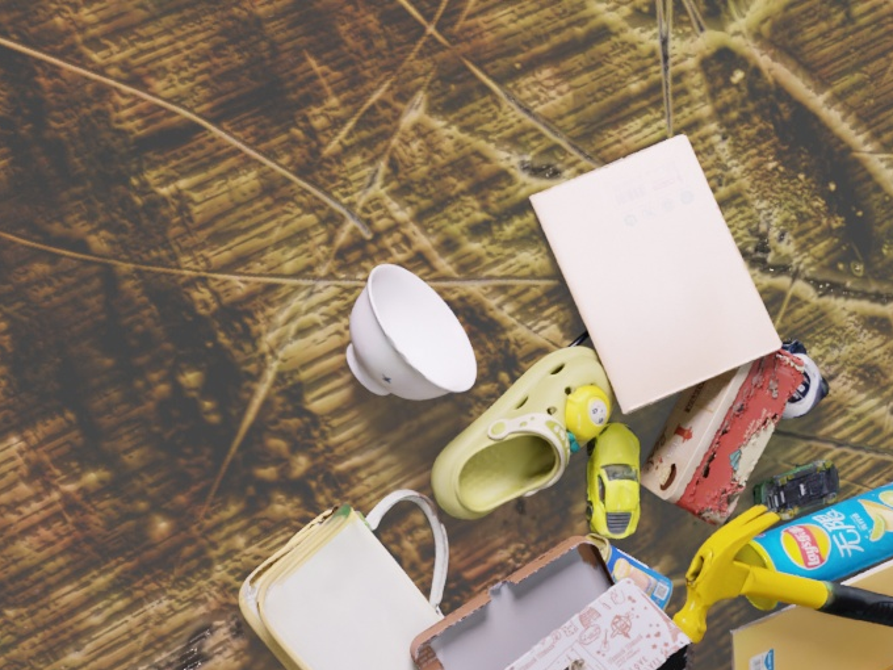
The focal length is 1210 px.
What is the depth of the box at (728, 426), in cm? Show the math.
Endpoints: (782, 349), (688, 511)
Physical span ≈ 16.8 cm
Apparent span = sqrt((782 - 688)^2 + (511 - 349)^2) = 187 px
Depth = focal length * physical span / apparent span = 1210 * 16.8 / 187 = 108.7 cm
